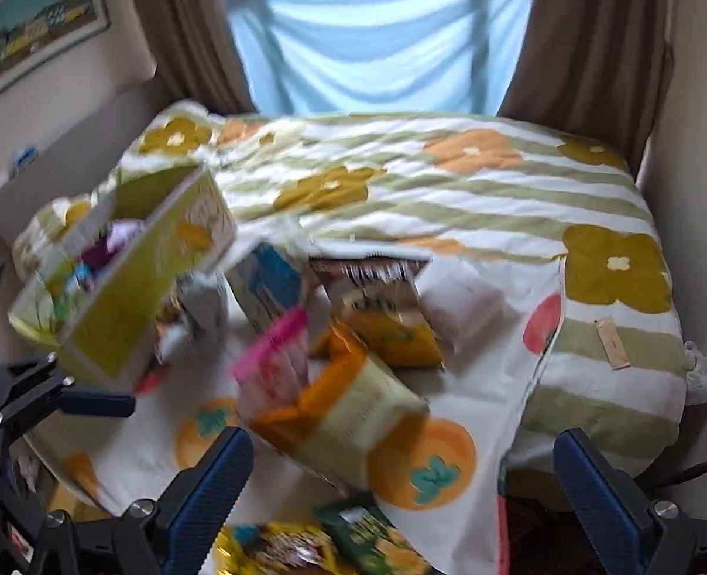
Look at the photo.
| the green box at [124, 288] distance from viewpoint | 0.33m |
| range the spot at [216, 459] to the green box at [124, 288] | 0.32m |
| nearer item, the spot at [223, 256] vs the spot at [480, 92] | the spot at [223, 256] |
| the spot at [177, 235] depth value | 0.40m |
| Euclidean the spot at [183, 305]–the spot at [451, 543] | 0.31m |
| distance camera to the spot at [659, 252] | 0.54m |
| the spot at [451, 543] range from camera | 0.20m |
